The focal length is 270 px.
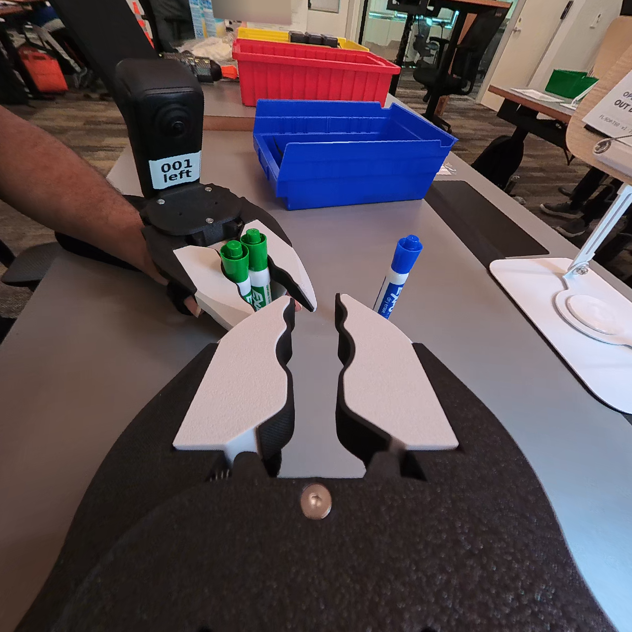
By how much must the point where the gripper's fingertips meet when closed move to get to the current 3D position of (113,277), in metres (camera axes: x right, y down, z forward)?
(-0.235, -0.036, 0.164)

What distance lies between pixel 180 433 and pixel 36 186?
14.09 inches

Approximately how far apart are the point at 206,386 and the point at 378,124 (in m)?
0.657

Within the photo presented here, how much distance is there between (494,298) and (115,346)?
435 mm

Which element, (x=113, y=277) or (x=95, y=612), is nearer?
(x=95, y=612)

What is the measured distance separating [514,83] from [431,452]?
6213 millimetres

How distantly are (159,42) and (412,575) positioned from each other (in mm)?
3657

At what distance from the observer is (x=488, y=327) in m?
0.309

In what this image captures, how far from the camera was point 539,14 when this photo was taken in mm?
3637

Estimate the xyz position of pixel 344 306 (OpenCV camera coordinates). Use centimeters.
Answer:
(1.2, -0.4, 11.6)

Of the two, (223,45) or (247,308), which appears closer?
(247,308)

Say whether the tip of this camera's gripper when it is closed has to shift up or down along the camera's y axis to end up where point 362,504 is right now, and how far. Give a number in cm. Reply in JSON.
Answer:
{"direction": "down", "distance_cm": 4.3}

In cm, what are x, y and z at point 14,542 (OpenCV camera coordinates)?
(-18.5, 13.9, 16.2)

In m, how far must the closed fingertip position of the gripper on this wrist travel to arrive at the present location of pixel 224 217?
0.121

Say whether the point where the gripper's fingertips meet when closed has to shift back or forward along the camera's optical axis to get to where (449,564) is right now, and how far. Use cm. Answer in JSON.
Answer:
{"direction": "back", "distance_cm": 10.2}

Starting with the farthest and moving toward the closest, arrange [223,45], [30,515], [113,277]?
[223,45] > [113,277] > [30,515]

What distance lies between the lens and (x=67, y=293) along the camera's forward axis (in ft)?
0.945

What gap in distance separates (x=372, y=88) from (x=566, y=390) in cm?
82.1

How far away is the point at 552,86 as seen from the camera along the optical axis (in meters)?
1.712

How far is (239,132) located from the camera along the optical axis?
0.646 m

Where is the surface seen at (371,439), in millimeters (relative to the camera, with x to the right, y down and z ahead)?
(14, 32, 68)

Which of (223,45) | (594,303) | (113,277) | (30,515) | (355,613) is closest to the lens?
(355,613)

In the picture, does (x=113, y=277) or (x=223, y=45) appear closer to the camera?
(x=113, y=277)

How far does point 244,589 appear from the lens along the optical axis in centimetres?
4.0

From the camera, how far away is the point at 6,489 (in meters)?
0.178

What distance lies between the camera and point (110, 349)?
25.1 centimetres

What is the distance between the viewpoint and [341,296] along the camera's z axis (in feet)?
0.408
